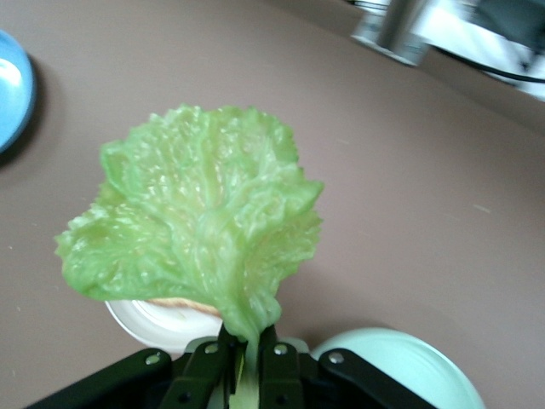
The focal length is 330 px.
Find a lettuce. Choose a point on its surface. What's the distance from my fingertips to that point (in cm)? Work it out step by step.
Where the fingertips would meet: pixel (252, 325), depth ≈ 16.4 cm
Lettuce: pixel (201, 215), depth ≈ 11.8 cm
Forward = object depth - fingertip depth = 11.8 - 16.4 = -4.6 cm
Right of the fingertips ≈ -1.5 cm
Down from the fingertips ≈ -5.6 cm
Straight-line distance = √(forward² + right² + down²) = √((-4.6)² + (-1.5)² + (-5.6)²) = 7.4 cm
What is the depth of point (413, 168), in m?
0.388
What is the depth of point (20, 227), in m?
0.418
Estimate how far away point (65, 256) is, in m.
0.109
